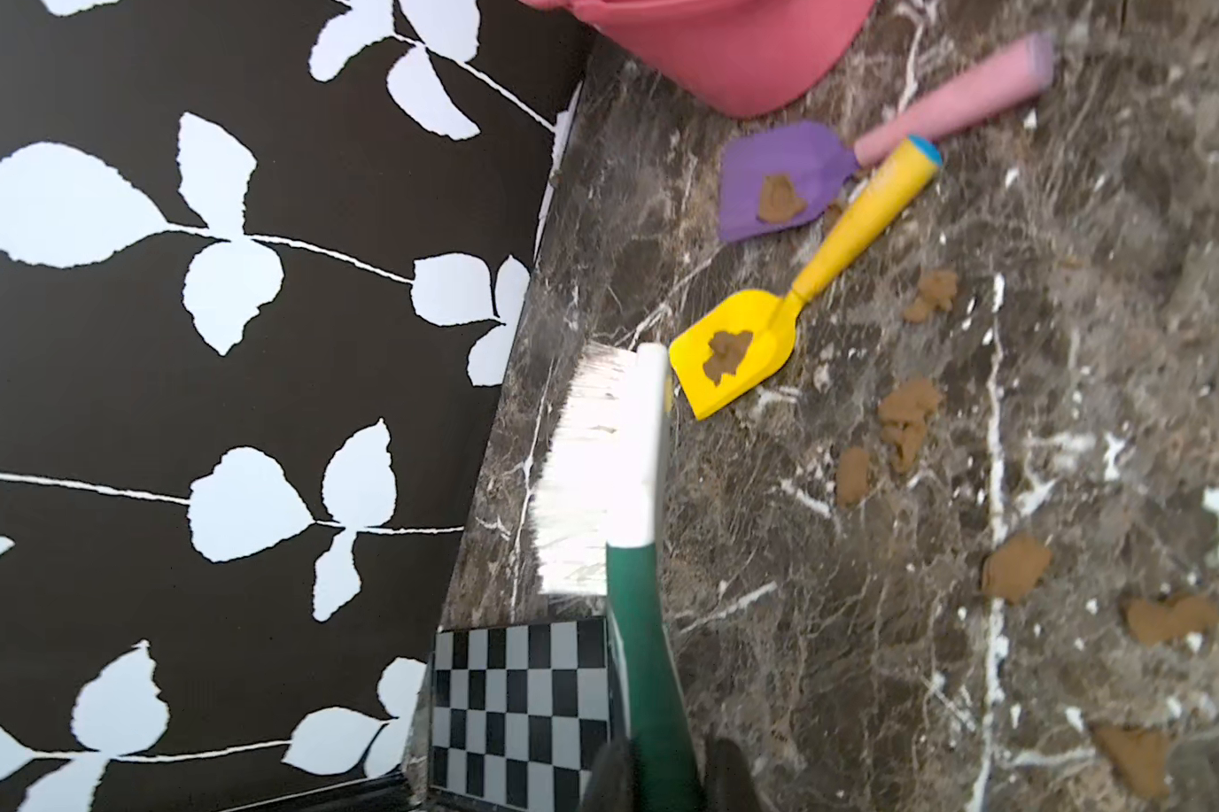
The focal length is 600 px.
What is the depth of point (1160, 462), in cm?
24.9
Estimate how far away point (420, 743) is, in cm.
63.0
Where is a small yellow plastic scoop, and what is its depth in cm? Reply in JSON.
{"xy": [732, 351], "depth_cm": 40.4}
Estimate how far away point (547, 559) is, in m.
0.132
